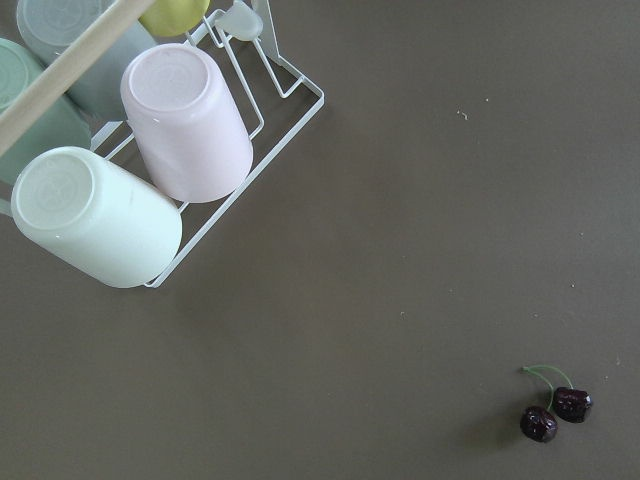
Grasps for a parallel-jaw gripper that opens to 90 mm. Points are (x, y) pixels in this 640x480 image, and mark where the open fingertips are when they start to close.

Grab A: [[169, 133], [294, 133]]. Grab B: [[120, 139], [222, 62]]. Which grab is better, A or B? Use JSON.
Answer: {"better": "B", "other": "finger_hits_object"}

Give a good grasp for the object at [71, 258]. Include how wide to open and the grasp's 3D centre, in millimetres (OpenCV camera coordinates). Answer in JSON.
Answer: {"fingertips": [[47, 258], [147, 175]], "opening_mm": 75, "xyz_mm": [-131, -15, 274]}

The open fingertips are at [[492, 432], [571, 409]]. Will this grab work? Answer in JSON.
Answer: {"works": false, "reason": "blocked"}

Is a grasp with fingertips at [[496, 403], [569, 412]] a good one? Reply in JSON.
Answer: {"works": false, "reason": "blocked"}

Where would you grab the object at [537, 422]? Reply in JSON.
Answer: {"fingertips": [[528, 464], [535, 379]]}

